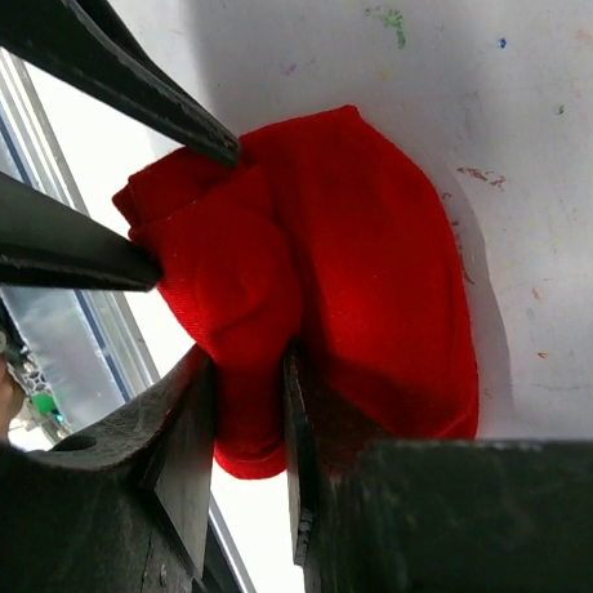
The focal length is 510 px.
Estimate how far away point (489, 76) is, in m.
0.081
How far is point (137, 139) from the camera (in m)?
0.189
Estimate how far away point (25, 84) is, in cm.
26.6
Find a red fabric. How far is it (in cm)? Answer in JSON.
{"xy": [320, 241], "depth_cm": 11.4}
